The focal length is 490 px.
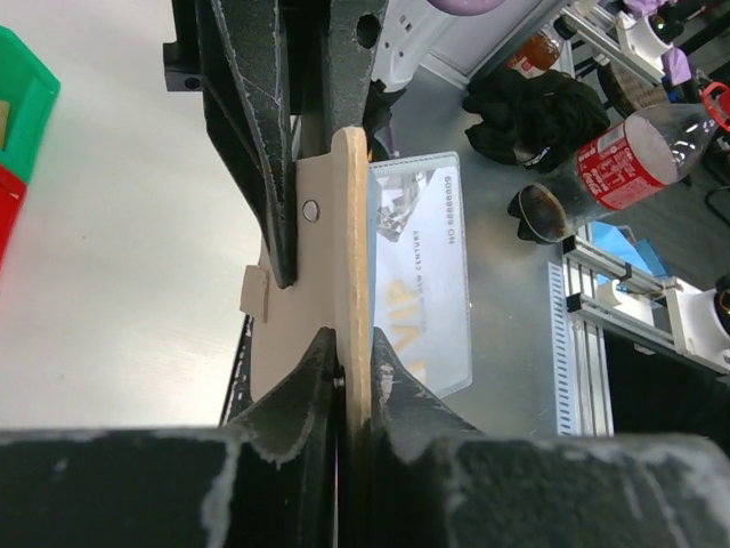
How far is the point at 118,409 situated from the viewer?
43.2cm

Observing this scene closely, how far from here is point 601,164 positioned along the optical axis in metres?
0.661

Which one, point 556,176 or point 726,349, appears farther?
point 726,349

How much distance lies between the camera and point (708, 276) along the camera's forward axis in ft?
10.011

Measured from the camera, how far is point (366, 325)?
0.371ft

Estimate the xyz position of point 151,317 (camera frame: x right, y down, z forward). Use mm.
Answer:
(-208, 43, 475)

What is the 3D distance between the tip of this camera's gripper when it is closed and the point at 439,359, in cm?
5.0

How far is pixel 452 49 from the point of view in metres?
0.866

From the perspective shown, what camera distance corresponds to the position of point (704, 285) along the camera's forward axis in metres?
2.981

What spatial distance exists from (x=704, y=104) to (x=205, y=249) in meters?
0.614

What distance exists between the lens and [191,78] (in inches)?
7.08

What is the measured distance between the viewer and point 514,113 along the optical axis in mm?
829

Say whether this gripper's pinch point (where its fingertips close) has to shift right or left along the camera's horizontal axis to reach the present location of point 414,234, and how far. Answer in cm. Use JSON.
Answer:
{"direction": "right", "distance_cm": 2.1}

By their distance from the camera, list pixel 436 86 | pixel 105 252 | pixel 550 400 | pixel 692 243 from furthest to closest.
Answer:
pixel 692 243, pixel 436 86, pixel 550 400, pixel 105 252

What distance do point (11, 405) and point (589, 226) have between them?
35.66 inches

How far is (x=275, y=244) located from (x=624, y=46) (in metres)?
1.460

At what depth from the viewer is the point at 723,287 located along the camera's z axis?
2.880 ft

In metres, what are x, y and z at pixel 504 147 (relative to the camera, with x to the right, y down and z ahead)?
(0.234, -0.211, 0.829)

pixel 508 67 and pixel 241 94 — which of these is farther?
pixel 508 67

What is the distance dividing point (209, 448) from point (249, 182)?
13.9cm

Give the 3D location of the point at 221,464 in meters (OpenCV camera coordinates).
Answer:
(-0.010, 0.013, 0.033)

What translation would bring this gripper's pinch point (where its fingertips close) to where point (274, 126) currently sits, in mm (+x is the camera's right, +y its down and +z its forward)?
(-23, -63, -3)

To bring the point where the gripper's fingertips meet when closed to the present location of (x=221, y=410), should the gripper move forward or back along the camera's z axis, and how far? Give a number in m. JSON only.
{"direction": "forward", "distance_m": 0.328}

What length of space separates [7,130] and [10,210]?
103 millimetres

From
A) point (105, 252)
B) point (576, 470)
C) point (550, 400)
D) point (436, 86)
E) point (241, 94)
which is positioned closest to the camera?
point (576, 470)

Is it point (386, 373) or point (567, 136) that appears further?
point (567, 136)

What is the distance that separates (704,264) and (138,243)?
3501mm
